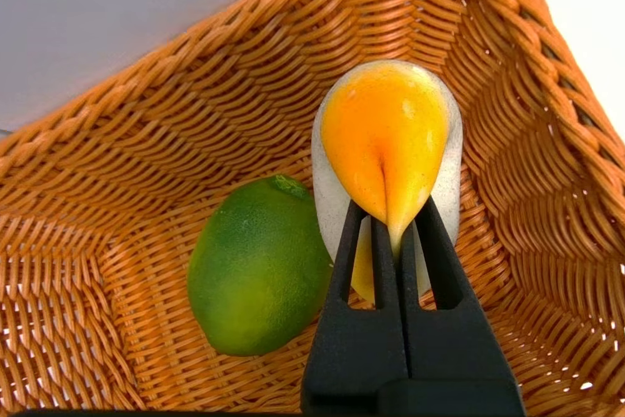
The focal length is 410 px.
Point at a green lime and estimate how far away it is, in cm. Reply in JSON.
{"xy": [255, 266], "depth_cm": 16.2}
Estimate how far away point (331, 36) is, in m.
0.169
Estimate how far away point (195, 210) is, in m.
0.240
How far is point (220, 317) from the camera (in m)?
0.169
